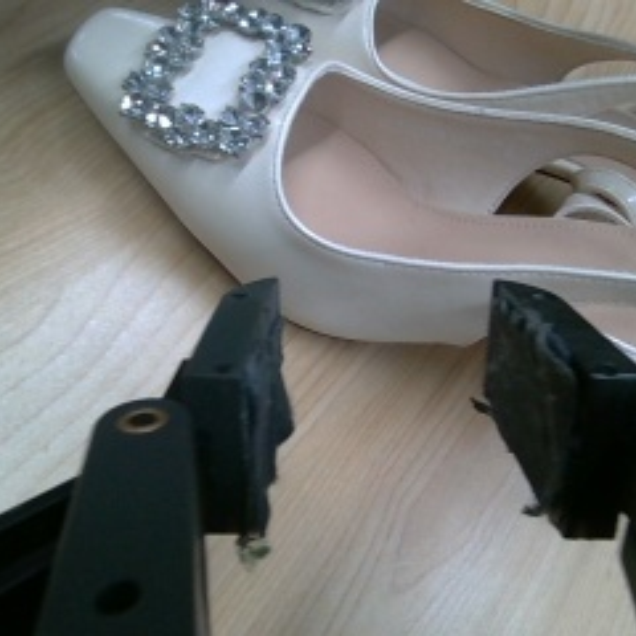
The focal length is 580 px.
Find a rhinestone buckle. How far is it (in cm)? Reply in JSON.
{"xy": [178, 125], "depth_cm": 15.4}
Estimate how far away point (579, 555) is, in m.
0.200
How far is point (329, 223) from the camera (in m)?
0.178
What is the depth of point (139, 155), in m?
0.168
